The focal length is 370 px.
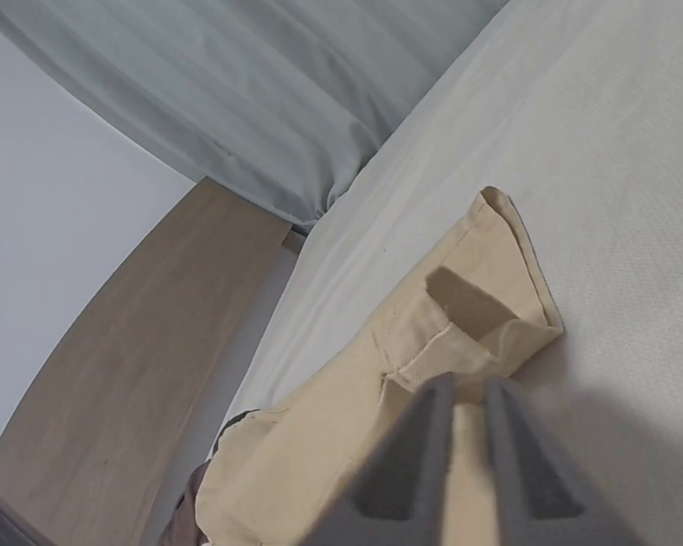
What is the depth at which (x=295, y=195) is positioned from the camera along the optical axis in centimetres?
140.9

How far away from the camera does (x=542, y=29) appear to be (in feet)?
1.156

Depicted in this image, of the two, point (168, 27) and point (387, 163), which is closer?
point (387, 163)

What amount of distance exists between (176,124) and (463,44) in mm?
1081

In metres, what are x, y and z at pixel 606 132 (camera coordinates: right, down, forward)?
(0.151, -0.078, 0.164)

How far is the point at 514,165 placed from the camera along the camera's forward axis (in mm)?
255

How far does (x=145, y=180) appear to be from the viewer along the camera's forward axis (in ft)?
4.538

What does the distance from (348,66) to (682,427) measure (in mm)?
1167

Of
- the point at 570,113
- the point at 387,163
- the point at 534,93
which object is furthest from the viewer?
the point at 387,163

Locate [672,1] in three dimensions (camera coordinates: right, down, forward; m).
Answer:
(0.216, -0.181, 0.134)

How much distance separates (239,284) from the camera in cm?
126.3

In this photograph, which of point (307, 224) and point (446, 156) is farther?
point (307, 224)

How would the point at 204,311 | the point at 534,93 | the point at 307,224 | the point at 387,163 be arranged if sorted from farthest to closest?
the point at 307,224, the point at 204,311, the point at 387,163, the point at 534,93

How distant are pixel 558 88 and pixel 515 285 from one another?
0.192 meters

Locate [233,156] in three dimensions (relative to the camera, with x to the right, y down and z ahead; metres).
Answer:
(-0.423, -0.416, 1.382)

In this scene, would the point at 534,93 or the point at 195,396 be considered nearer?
the point at 534,93

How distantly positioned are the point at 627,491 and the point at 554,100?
277mm

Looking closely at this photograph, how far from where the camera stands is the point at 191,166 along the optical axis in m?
1.390

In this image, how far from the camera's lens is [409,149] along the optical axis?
684 mm

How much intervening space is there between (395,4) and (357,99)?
12.70 inches

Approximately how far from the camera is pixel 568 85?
22.9 cm

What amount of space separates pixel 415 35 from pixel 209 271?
968mm

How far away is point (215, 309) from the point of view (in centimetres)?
118.9
